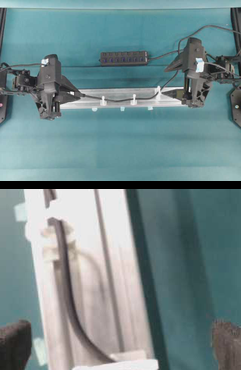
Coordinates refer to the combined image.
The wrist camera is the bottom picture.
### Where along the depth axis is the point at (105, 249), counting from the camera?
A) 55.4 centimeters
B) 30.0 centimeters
B

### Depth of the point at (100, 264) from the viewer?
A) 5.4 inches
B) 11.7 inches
B

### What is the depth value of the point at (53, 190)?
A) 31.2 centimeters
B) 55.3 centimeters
A

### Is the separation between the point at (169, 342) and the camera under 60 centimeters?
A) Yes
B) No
A

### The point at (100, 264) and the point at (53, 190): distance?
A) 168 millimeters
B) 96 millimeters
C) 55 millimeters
C

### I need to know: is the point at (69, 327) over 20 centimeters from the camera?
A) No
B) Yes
B

